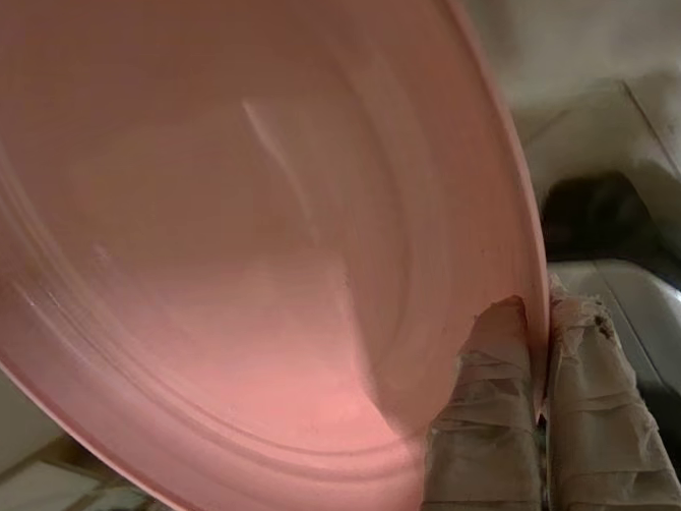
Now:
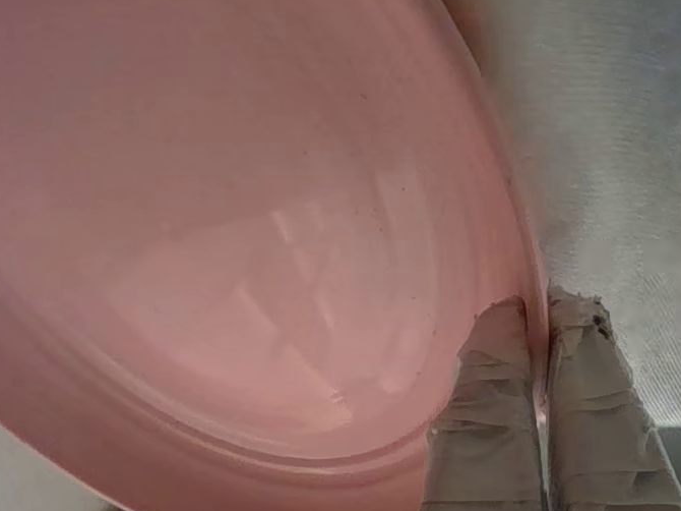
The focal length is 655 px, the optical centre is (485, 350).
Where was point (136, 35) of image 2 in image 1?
out of view
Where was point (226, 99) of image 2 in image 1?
out of view
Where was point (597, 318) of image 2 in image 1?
on the gripper
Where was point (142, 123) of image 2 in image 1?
out of view
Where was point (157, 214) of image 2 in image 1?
out of view
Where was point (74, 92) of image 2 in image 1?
out of view
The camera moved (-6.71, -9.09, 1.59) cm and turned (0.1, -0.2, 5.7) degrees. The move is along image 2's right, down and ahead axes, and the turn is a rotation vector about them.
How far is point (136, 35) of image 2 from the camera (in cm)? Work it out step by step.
In image 1: out of view, so can't triangulate
Depth by eye ≈ 14.6 cm
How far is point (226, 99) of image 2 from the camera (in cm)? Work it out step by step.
In image 1: out of view, so can't triangulate
Depth by eye ≈ 14.8 cm
